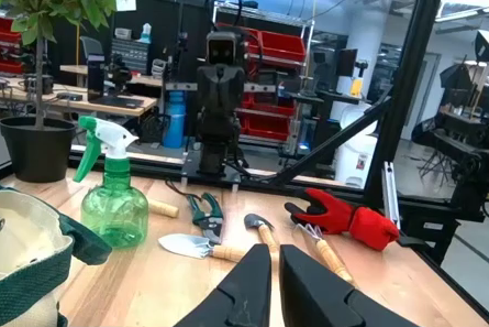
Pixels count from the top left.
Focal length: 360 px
To get the green spray bottle at pixel <114, 204> out of the picture by the shortest sideways route, do I slide it left or right?
(A) left (B) right
(A) left
If we want the green spray bottle at pixel <114, 204> and the wooden tool handle at pixel <222, 252> less likely to touch, which way should the wooden tool handle at pixel <222, 252> be nudged sideways in the picture, right or left?
(A) left (B) right
(B) right
